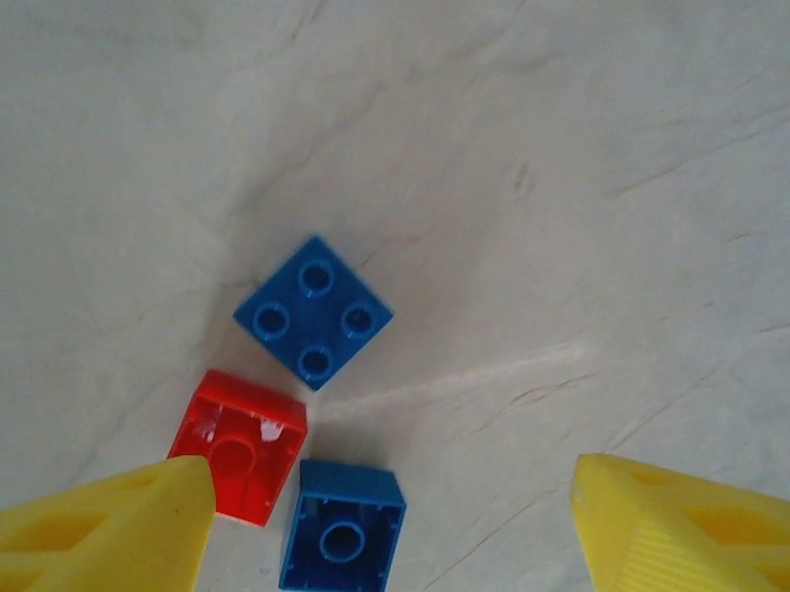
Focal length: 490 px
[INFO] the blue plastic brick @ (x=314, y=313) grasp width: 0.030 m
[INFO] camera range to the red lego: 0.129 m
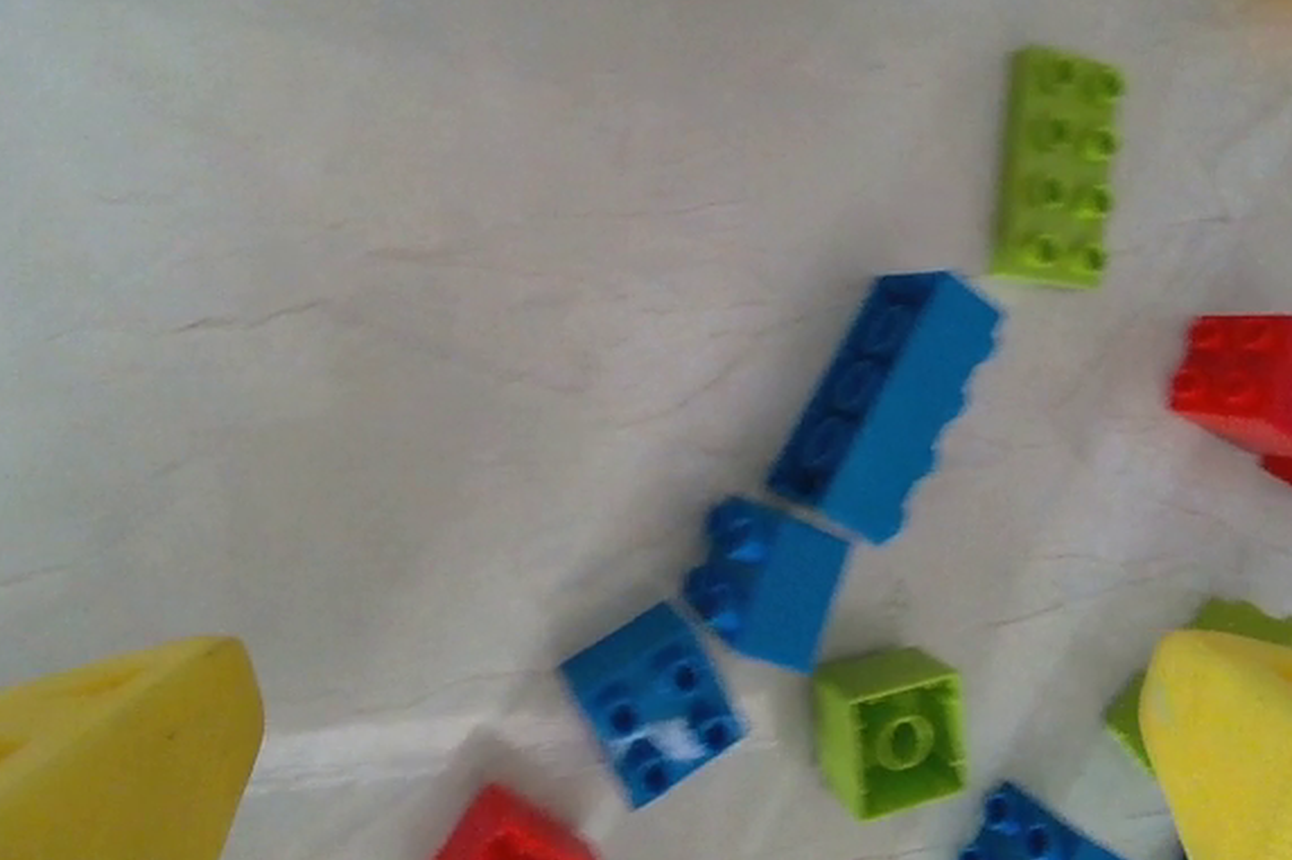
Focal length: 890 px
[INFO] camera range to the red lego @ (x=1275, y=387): 0.240 m
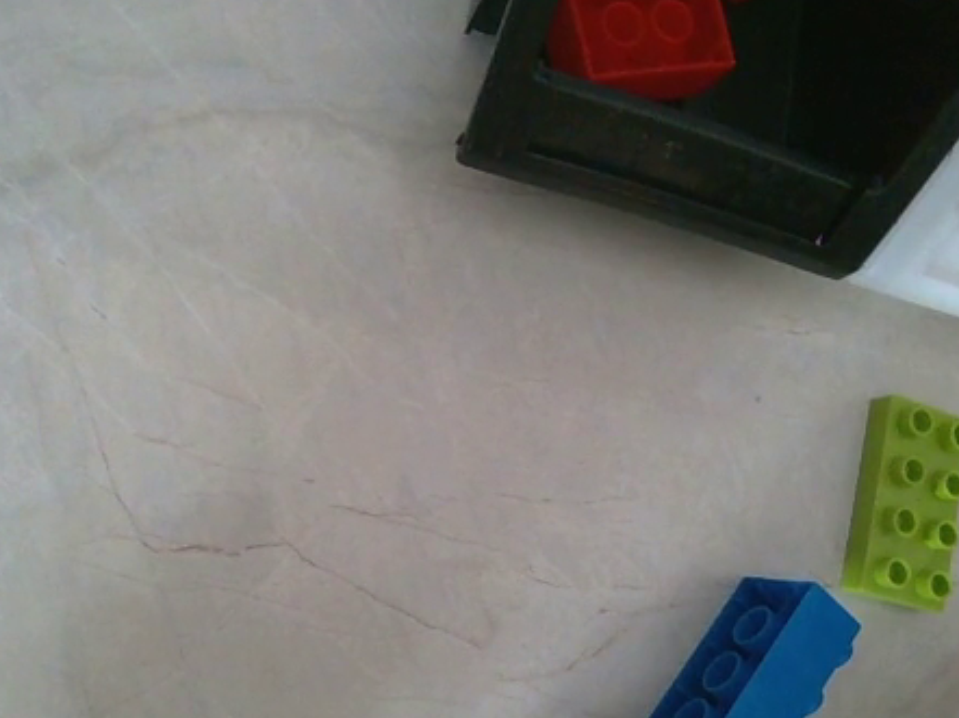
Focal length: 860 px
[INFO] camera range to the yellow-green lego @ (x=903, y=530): 0.262 m
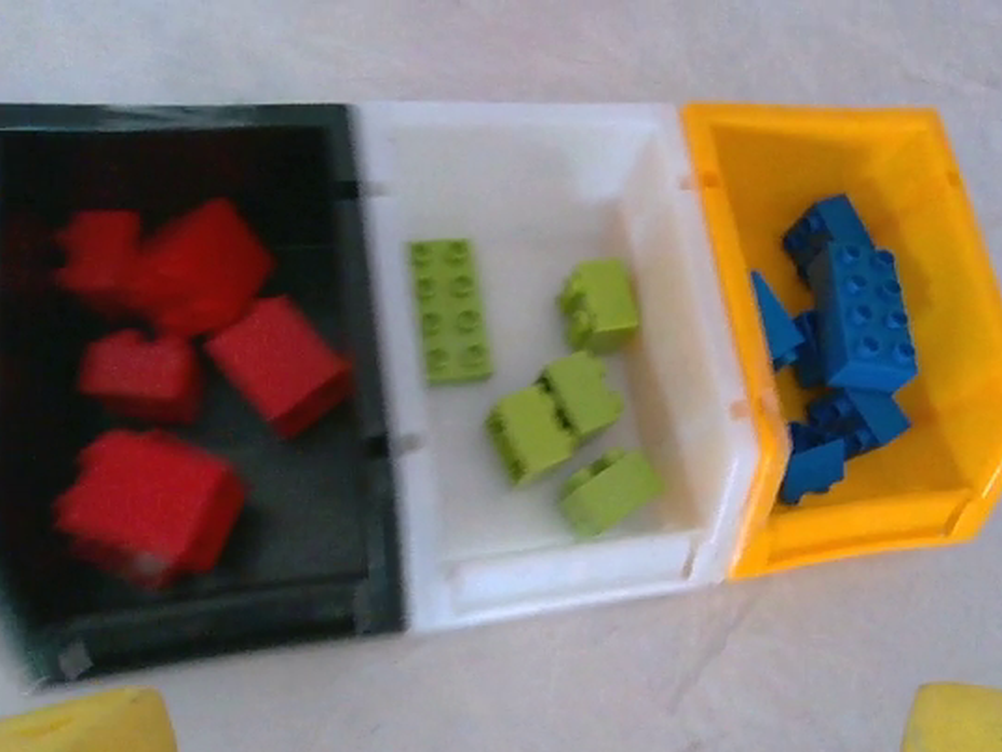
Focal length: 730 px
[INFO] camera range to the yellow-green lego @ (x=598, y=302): 0.301 m
